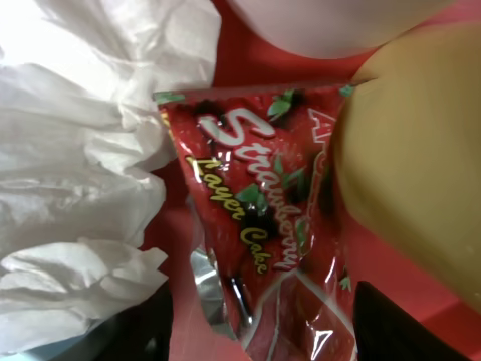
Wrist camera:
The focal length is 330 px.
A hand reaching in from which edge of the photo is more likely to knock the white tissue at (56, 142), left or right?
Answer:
Left.
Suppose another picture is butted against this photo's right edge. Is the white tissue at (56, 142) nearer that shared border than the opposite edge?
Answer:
No.
